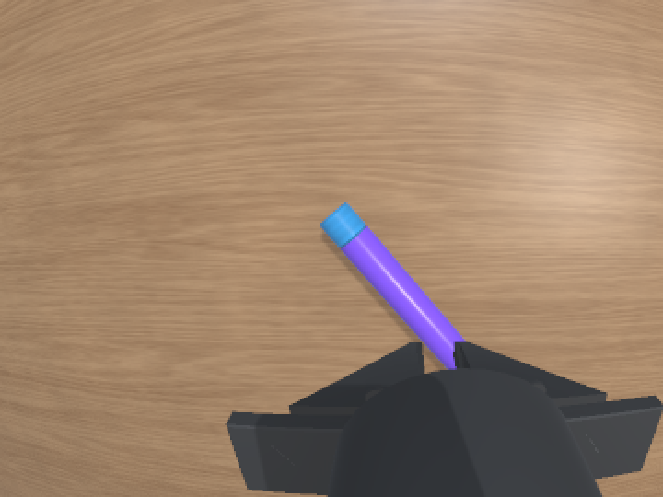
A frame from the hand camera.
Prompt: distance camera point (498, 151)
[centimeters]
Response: 17.8 cm.

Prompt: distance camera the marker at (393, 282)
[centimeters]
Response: 18.1 cm.

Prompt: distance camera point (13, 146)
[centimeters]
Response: 21.0 cm.

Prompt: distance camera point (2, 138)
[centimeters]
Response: 21.1 cm.

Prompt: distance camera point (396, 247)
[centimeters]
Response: 19.3 cm.

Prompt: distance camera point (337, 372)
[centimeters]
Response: 21.0 cm.

